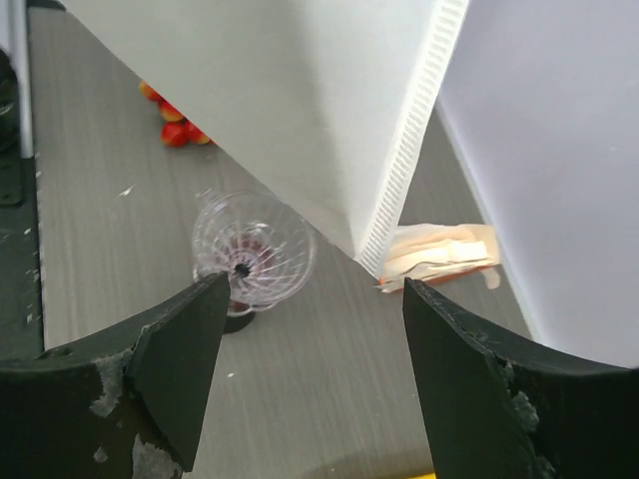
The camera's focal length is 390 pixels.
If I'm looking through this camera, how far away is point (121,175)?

52.8cm.

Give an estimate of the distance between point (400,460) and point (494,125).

Approximately 59.1cm.

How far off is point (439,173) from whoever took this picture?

Approximately 74.7cm.

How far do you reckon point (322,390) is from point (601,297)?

~44.9cm

